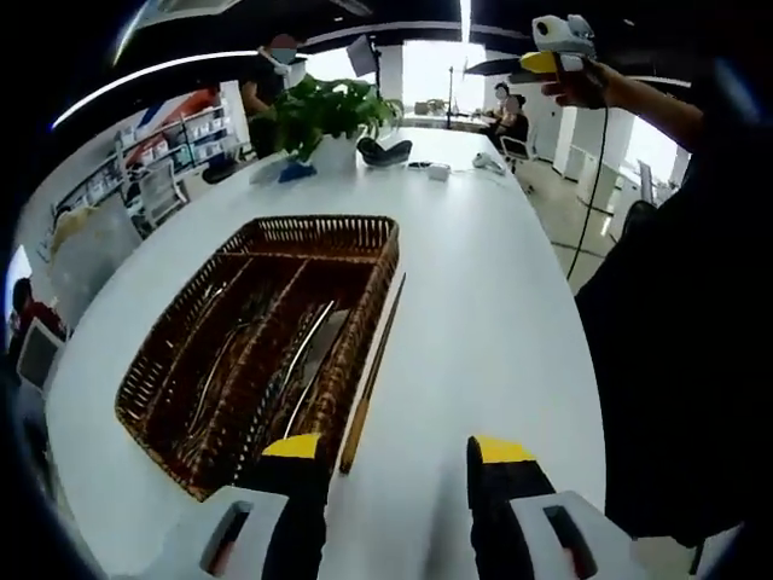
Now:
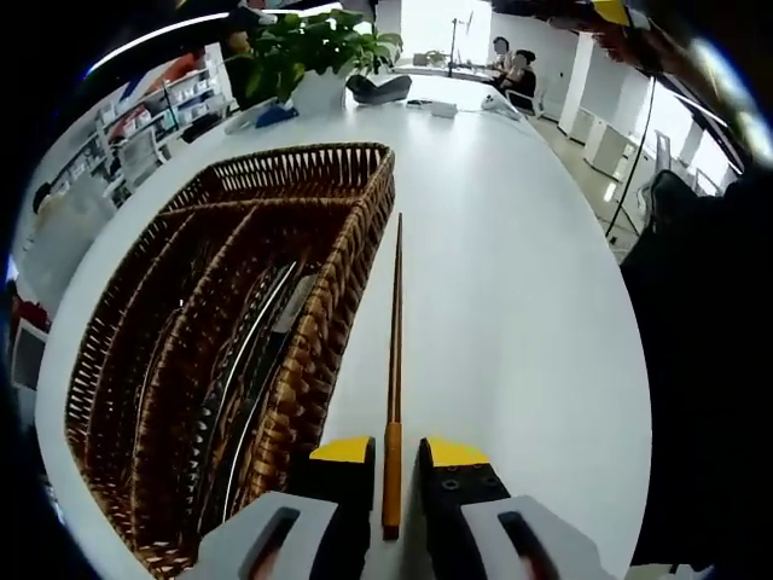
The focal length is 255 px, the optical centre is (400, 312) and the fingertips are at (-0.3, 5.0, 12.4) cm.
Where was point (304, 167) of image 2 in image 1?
[333, 230]
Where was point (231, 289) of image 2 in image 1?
[287, 314]
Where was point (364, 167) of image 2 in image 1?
[377, 233]
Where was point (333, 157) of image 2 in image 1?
[355, 225]
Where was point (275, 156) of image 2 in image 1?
[311, 220]
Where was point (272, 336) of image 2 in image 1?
[318, 346]
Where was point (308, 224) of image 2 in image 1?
[340, 273]
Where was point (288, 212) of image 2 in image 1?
[329, 265]
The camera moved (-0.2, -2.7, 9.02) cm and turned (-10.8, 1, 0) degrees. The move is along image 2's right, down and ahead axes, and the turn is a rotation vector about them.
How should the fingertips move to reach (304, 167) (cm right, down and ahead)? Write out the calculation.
Match in image 1: (333, 230)
Lens distortion: too large to triangulate
Depth ≈ 21.9 cm
Right of the camera ≈ -9.9 cm
Down from the camera ≈ -15.0 cm
From the fingertips = (right, down, depth) - fingertips = (-9.9, -15.0, 21.9) - (-0.3, 5.0, 12.4) = (-9.6, -20.0, 9.5) cm
Between the fingers? no
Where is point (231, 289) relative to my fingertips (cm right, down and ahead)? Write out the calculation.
Match in image 1: (287, 314)
Lens distortion: too large to triangulate
Depth ≈ 14.3 cm
Right of the camera ≈ -11.4 cm
Down from the camera ≈ -1.6 cm
From the fingertips = (right, down, depth) - fingertips = (-11.4, -1.6, 14.3) - (-0.3, 5.0, 12.4) = (-11.1, -6.6, 1.9) cm
Between the fingers? no
